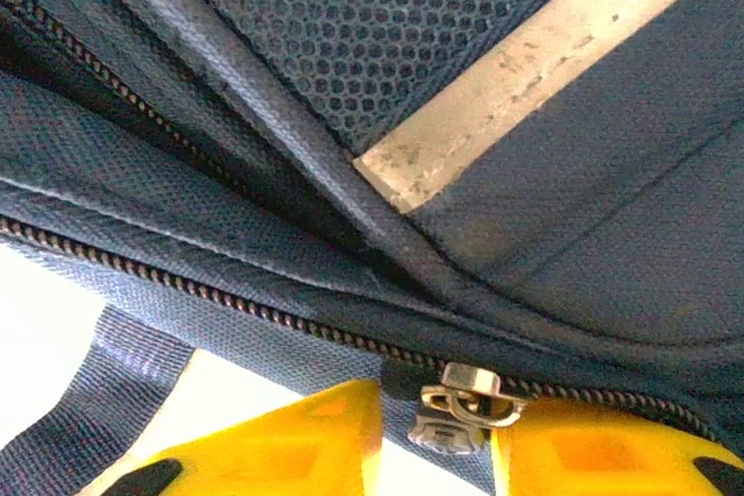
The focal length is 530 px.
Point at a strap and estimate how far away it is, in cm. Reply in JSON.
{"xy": [134, 364], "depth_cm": 13.1}
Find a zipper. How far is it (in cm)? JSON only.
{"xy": [473, 402], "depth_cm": 7.5}
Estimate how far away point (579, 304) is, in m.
0.079
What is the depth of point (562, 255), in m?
0.078
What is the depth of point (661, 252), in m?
0.079
